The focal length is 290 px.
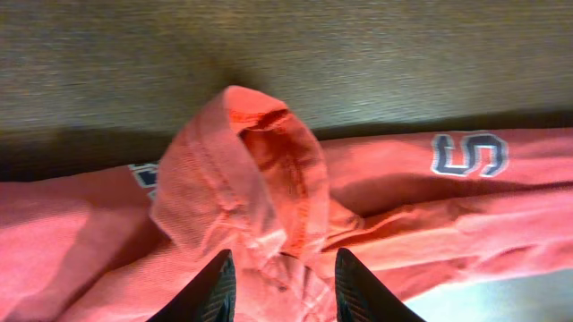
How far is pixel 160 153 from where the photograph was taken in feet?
0.526

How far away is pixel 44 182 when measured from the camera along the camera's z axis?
0.141m

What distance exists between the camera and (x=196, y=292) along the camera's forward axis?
6.6 cm

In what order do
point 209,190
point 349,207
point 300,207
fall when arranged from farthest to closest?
1. point 349,207
2. point 300,207
3. point 209,190

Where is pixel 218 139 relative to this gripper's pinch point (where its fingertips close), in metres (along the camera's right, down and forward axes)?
(-0.024, -0.042, 0.012)

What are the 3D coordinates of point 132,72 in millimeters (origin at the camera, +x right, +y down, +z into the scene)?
(-76, -43, 141)

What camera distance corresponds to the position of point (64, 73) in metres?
0.136

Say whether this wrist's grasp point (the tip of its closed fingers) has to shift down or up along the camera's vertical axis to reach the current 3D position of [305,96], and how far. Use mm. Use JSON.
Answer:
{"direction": "up", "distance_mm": 70}

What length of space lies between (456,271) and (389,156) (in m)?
0.112

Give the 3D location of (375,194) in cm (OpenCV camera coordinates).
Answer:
(5.5, 2.1, 18.1)

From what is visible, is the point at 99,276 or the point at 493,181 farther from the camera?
the point at 493,181

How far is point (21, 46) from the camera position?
0.422ft

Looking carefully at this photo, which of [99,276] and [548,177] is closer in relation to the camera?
[99,276]

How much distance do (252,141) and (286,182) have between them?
0.086 feet

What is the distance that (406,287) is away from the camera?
210mm

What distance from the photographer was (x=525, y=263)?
0.251 m

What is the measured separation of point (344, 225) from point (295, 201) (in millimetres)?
39

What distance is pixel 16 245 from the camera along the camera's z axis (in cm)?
13.1

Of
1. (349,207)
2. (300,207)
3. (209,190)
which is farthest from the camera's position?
(349,207)

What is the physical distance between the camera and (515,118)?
200mm

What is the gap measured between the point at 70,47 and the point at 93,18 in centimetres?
1.8

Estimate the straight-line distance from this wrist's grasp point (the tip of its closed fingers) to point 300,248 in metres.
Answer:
0.051

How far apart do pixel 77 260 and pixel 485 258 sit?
27.5 cm

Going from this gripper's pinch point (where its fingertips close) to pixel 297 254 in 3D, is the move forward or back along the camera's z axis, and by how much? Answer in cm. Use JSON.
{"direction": "forward", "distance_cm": 5.0}

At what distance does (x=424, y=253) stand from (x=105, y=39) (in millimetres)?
217

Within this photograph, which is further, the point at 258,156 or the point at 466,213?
the point at 466,213

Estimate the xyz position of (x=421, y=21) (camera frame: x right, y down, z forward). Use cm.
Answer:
(7.4, -7.8, 16.0)
